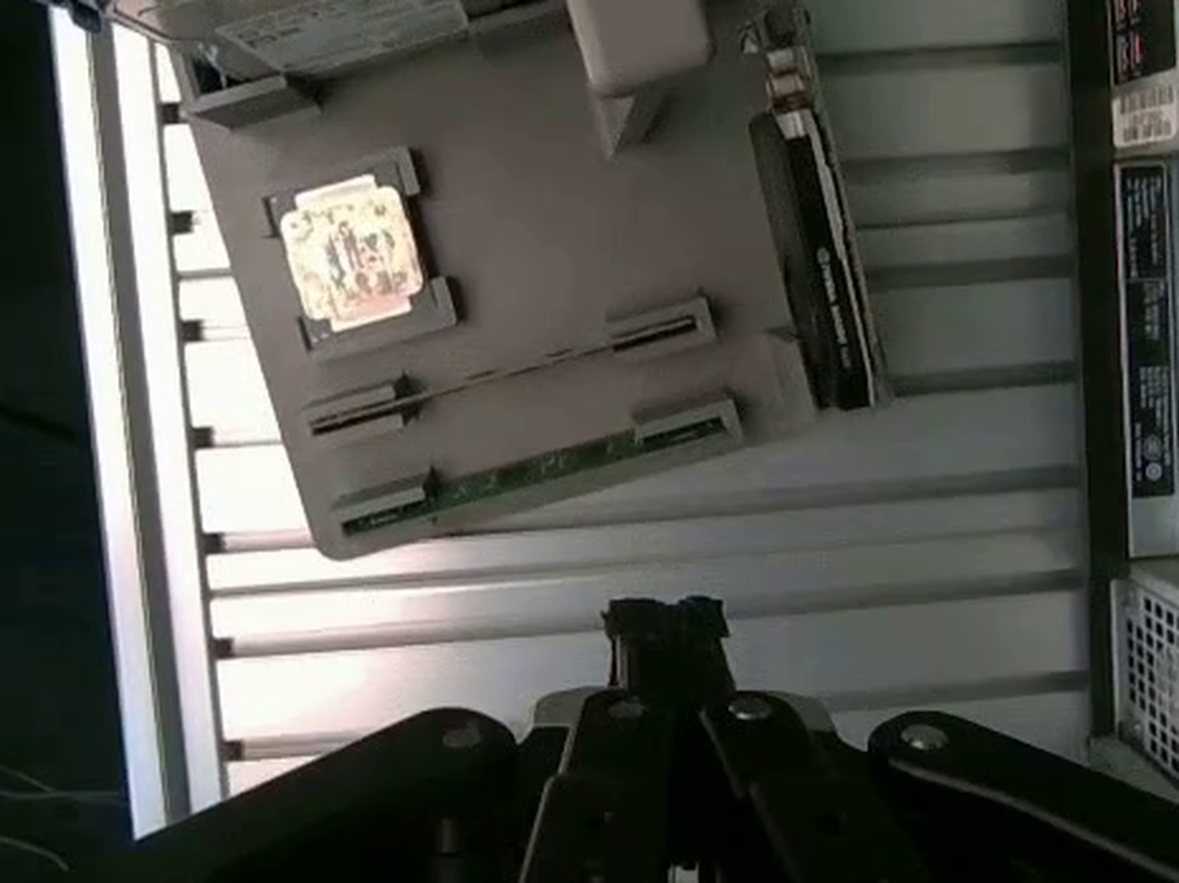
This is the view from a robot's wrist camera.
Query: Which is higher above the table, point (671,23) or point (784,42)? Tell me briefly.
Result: Point (671,23) is higher.
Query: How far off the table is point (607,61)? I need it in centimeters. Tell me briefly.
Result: Its height is 14.5 centimeters.
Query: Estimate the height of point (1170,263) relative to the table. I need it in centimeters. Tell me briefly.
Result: Its height is 1.8 centimeters.
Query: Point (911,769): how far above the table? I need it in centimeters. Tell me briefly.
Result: It's 27.5 centimeters up.
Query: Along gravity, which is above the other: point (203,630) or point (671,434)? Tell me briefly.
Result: It's point (671,434).
